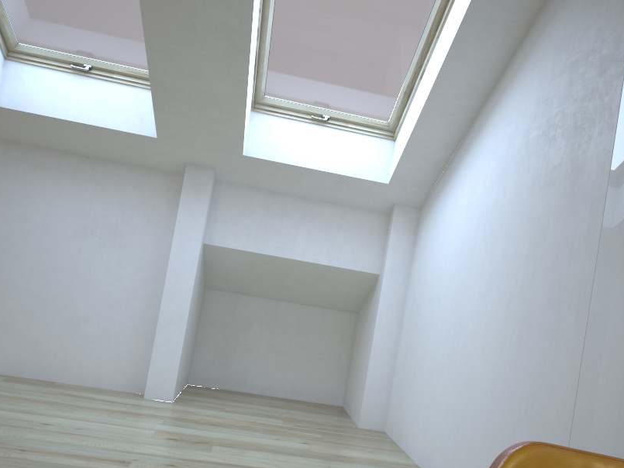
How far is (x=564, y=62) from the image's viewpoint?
117 inches

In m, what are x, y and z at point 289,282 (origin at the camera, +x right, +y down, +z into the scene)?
(-0.18, 0.40, 5.71)

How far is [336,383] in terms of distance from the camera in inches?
239

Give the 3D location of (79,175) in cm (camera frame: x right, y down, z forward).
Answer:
(-168, -42, 524)

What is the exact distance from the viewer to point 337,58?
450cm

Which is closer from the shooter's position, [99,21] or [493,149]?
[493,149]

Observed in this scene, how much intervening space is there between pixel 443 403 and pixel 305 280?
6.91 ft

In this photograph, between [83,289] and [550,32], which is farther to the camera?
[83,289]

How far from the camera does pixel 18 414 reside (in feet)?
12.6

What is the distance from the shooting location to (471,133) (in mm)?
4229

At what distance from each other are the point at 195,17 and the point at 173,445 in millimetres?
2277

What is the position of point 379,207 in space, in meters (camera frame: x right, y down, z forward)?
(0.52, -0.21, 5.32)

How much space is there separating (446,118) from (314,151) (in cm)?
111

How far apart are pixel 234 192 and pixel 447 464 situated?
2.70m

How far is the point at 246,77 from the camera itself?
13.8ft

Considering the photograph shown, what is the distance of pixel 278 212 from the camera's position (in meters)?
5.32

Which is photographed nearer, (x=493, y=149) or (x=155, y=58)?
(x=493, y=149)

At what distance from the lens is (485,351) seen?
325 cm

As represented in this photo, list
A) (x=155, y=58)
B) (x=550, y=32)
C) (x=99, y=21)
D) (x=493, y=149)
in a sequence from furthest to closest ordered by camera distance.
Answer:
(x=99, y=21) → (x=155, y=58) → (x=493, y=149) → (x=550, y=32)

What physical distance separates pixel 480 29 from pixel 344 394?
3569mm

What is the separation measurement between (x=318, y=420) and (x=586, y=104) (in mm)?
3291

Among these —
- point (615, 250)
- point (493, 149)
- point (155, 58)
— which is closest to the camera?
point (615, 250)

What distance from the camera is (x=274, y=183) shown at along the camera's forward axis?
5.23 meters
